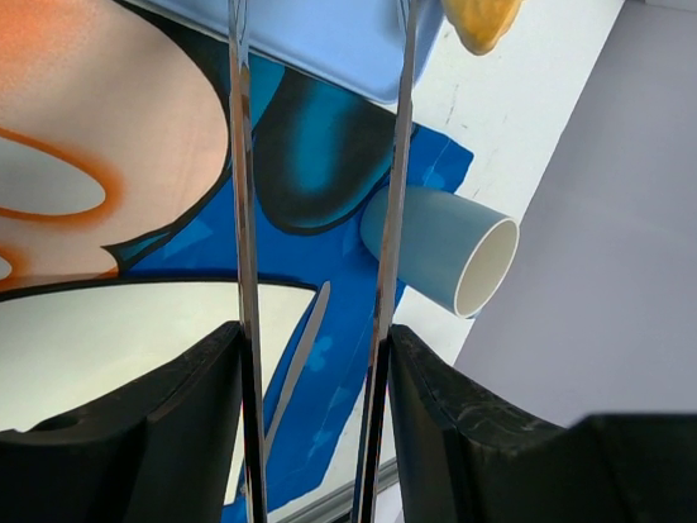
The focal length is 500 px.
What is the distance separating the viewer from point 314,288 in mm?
355

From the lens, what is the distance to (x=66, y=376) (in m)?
0.254

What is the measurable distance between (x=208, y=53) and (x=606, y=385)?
2.169 feet

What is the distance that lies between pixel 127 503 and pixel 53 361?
215 millimetres

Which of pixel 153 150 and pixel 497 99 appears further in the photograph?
pixel 497 99

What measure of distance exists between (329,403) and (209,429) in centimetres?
40.8

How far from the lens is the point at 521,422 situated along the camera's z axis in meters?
0.075

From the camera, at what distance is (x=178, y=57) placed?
232 mm

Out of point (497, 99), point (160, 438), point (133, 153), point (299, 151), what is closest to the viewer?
point (160, 438)

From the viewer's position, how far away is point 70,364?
9.89 inches

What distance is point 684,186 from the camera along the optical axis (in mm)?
619

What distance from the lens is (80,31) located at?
0.652ft

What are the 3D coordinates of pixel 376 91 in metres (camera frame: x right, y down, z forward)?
(0.019, -0.116, 0.344)

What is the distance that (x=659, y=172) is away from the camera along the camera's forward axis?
0.635 meters

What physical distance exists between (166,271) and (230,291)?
4.4 cm

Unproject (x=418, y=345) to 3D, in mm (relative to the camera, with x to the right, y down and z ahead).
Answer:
(17, 21, 123)

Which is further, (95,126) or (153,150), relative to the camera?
(153,150)

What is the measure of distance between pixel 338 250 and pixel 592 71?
18.19 inches

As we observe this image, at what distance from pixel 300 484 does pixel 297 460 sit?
51 millimetres

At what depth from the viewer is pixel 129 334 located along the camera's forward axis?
0.271m

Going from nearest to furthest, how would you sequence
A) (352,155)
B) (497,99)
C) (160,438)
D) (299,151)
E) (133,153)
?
(160,438), (133,153), (299,151), (352,155), (497,99)

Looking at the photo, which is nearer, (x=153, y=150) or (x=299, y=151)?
(x=153, y=150)

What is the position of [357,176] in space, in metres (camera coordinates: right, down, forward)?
(0.006, -0.063, 0.372)
